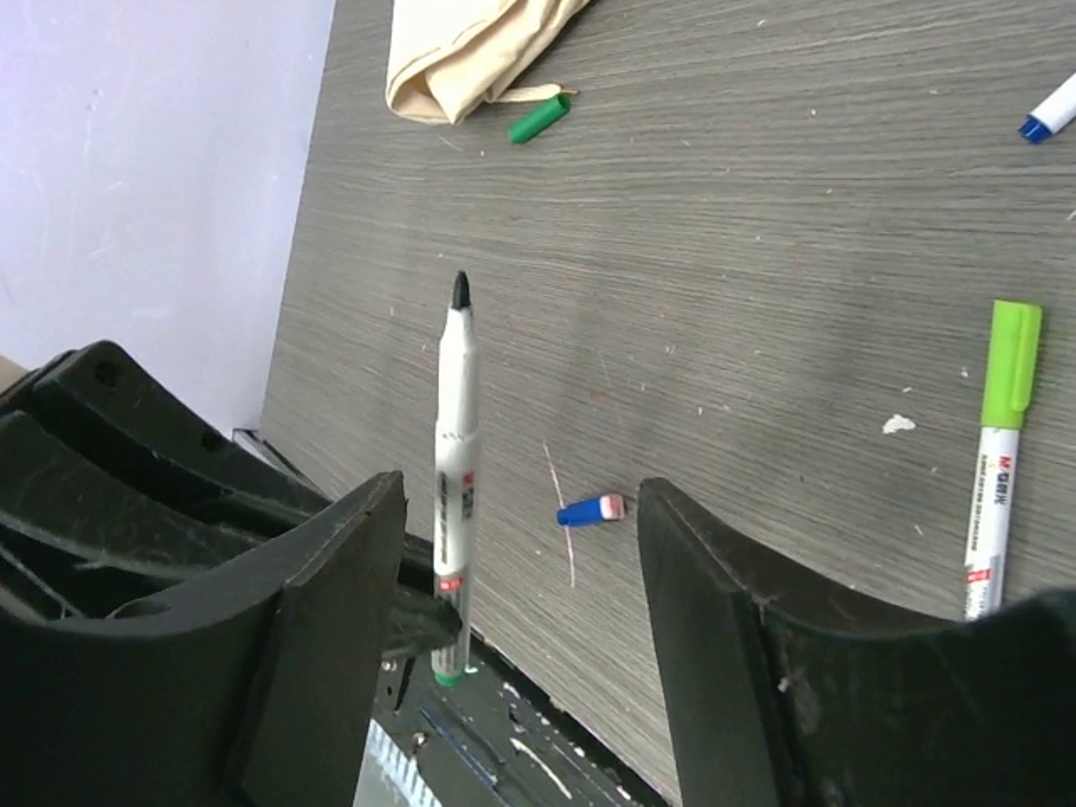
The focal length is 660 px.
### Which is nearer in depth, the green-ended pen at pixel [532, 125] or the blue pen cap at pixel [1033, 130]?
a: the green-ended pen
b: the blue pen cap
b

